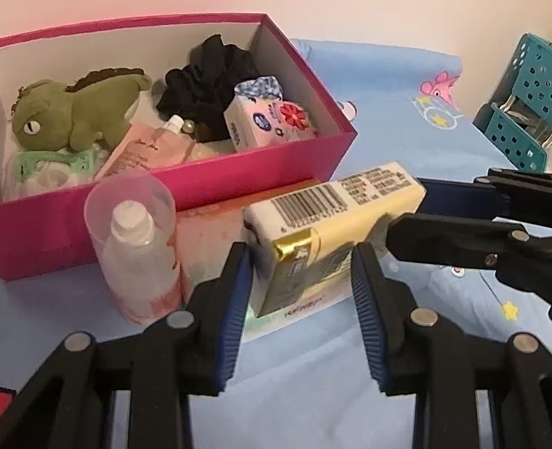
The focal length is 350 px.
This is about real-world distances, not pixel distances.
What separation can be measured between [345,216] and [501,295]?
28.5 cm

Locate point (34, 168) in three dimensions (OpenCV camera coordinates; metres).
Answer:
(-0.193, -0.035, 0.226)

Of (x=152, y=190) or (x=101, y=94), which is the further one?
(x=101, y=94)

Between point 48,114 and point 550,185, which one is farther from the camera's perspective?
point 48,114

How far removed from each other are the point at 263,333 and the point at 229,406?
5.6cm

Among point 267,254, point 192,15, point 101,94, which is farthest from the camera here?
point 192,15

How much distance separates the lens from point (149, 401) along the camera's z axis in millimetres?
59

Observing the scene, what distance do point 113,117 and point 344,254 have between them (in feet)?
0.738

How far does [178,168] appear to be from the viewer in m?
0.188

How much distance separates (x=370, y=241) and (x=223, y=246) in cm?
10.4

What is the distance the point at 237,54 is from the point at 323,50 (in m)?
0.141

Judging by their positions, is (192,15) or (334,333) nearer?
(334,333)

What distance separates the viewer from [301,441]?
0.198 meters

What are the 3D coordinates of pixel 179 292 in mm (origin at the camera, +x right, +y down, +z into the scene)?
(-58, 42, 203)

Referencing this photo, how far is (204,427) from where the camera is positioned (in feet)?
0.630

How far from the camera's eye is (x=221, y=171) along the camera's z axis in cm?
20.8

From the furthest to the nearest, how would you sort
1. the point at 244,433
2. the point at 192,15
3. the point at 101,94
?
the point at 192,15 → the point at 101,94 → the point at 244,433

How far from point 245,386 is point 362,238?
14.7cm

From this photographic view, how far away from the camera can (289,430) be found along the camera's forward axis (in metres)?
0.202

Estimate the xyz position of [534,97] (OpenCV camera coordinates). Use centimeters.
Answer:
(63.1, -28.6, 63.7)

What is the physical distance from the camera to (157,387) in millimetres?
62

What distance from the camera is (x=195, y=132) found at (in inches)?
12.31

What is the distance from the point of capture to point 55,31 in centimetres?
22.0
